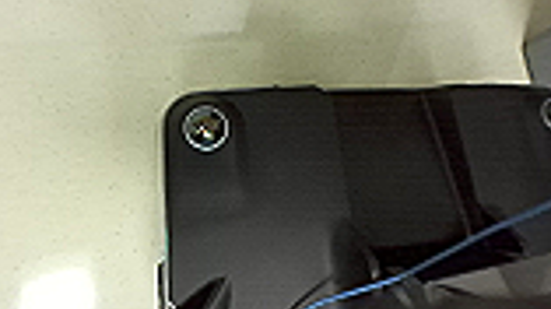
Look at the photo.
Where in the image do you see a pale speckled floor, and how far from the camera (in centimetres)?
(71, 121), 64.1 cm
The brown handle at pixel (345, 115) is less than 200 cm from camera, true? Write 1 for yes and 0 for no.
No brown handle visible
